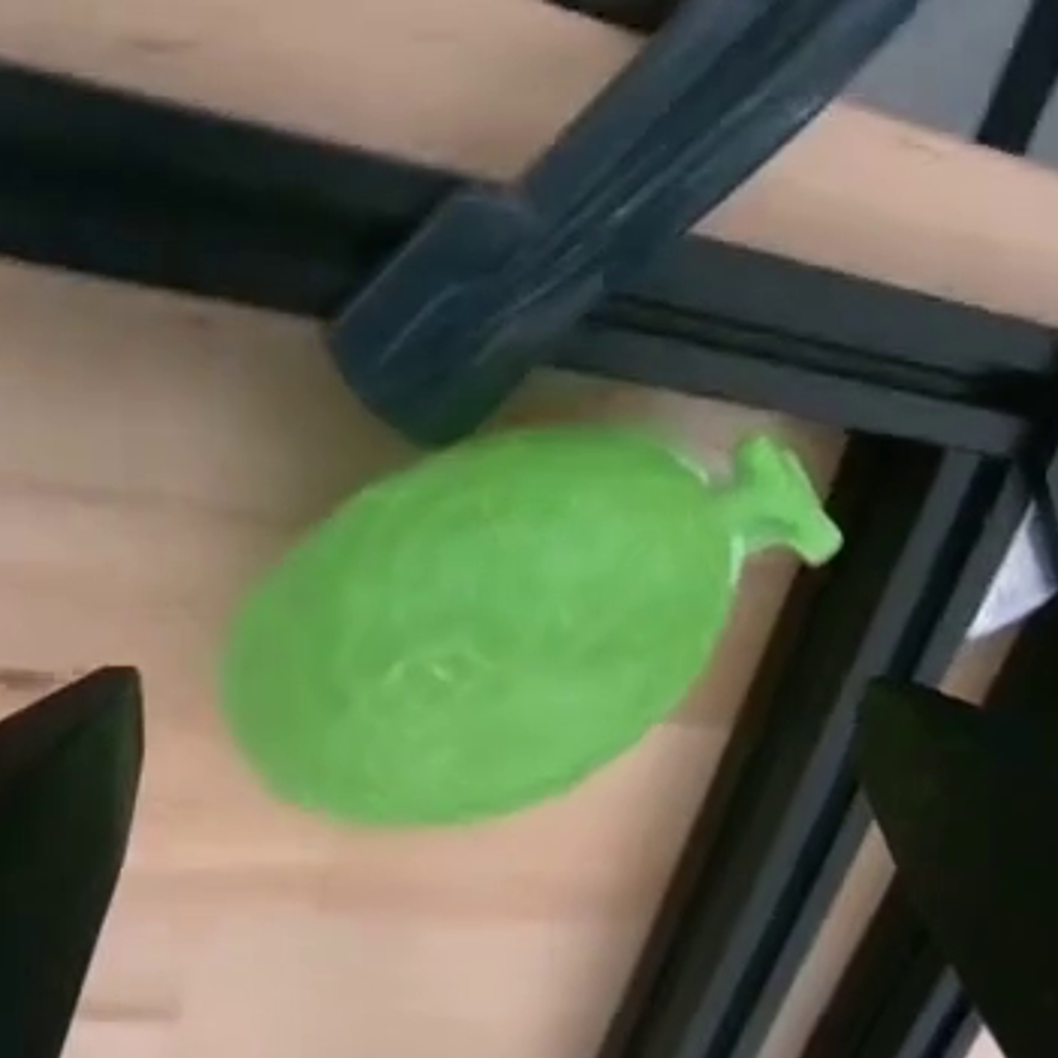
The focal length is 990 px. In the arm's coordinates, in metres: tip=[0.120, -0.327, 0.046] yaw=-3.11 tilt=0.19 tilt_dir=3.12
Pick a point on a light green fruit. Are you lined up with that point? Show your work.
Light green fruit: pixel (471, 619)
Spot straight below the gripper: (475, 672)
Gap right in the image ≈ 0.000 m
Gap up in the image ≈ 0.006 m
Image right, in the arm's axes = (cos(yaw), sin(yaw)) = (cos(-3.11), sin(-3.11)) = (-1.000, -0.032)
Image up, in the arm's axes = (-sin(yaw), cos(yaw)) = (0.032, -1.000)
Move = gap right · image right + gap up · image up = 0.000 · (-1.000, -0.032) + 0.006 · (0.032, -1.000) = (0.000, -0.006) m
Goal = tip + move = (0.120, -0.327) + (0.000, -0.006) = (0.120, -0.333) m
Distance to move = √(0.000² + (-0.006)²) = 0.006 m
Lined up (within 0.02 m)? 0.006 < 0.02, so yes
